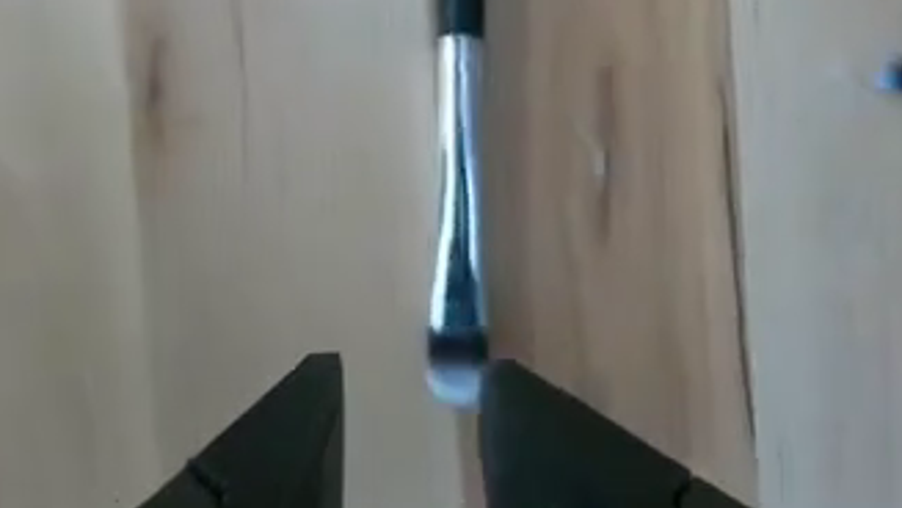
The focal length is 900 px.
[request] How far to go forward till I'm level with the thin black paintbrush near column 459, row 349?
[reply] The thin black paintbrush near column 459, row 349: 18 mm.
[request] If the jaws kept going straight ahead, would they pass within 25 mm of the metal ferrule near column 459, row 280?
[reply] yes
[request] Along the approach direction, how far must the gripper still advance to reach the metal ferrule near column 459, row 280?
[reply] Roughly 22 mm ahead of the tips.
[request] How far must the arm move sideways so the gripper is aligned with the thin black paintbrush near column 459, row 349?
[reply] About 6 mm to the right.
